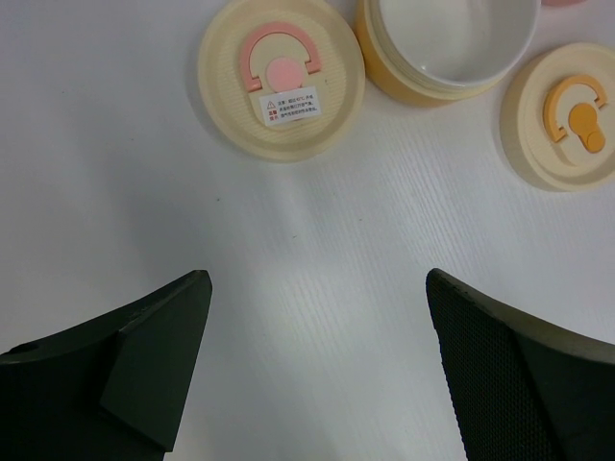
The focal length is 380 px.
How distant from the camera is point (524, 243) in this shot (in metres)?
0.316

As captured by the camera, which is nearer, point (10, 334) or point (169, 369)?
point (169, 369)

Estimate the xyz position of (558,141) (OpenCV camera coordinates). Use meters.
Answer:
(0.195, -0.071, 0.294)

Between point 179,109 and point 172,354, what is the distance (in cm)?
19.9

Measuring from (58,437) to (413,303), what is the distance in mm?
271

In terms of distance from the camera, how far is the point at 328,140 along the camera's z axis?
264mm

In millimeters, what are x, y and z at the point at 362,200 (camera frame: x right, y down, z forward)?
(39, -24, 289)

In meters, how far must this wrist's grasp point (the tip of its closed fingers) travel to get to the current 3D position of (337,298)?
0.150

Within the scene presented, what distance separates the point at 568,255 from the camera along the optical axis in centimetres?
32.5

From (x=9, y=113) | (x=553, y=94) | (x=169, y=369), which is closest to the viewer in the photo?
(x=169, y=369)

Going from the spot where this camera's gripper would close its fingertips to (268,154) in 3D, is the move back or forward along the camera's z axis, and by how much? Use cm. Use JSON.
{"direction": "forward", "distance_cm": 11.1}

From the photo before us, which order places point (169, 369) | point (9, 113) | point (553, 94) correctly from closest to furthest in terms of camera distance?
point (169, 369) < point (9, 113) < point (553, 94)

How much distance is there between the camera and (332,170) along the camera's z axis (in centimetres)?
28.3

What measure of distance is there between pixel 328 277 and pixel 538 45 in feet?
0.826

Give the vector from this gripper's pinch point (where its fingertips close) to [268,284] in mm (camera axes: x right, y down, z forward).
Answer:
(-34, 21, 135)

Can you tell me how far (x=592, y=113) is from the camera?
0.967ft

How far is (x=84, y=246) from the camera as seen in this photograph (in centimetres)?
26.0

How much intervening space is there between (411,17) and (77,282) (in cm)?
31.1

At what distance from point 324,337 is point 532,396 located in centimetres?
22.9

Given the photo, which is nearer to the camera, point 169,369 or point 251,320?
point 169,369

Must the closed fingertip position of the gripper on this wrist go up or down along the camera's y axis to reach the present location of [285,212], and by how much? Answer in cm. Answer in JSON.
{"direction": "up", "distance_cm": 3.3}

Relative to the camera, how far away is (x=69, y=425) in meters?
0.069

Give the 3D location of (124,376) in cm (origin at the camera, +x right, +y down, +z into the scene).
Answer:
(-4.4, 3.4, 8.6)

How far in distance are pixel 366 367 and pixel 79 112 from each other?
283 mm

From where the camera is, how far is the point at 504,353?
8.6 centimetres

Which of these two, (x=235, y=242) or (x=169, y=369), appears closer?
(x=169, y=369)

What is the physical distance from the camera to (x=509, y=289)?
12.55 inches
